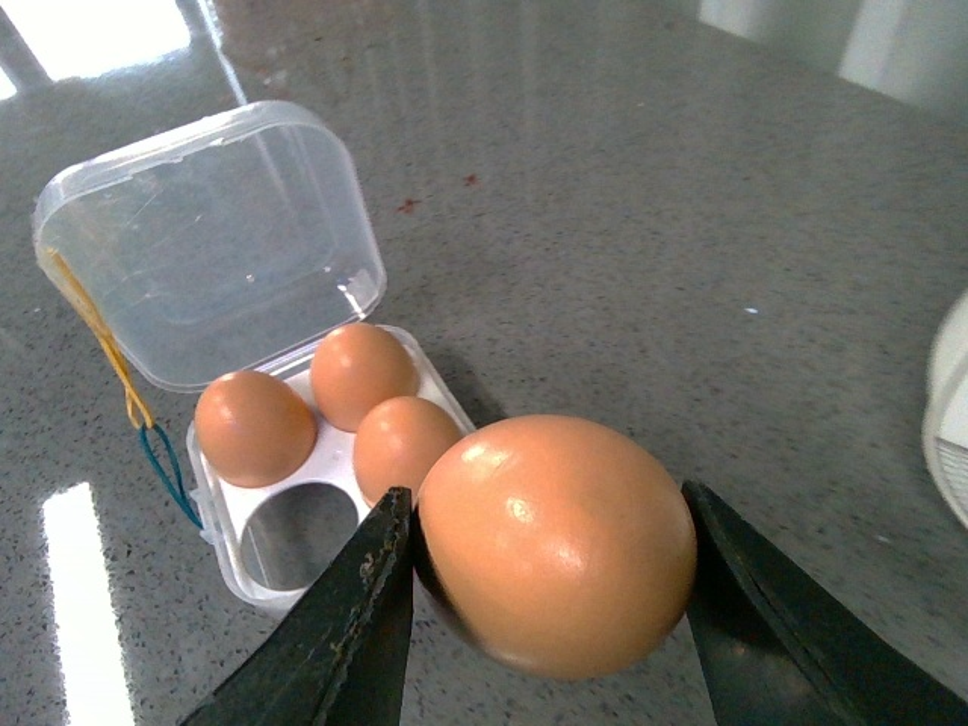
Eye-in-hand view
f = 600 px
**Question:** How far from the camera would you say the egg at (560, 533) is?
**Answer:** ~8.0cm

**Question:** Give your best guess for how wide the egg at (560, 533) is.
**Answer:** ~3.9cm

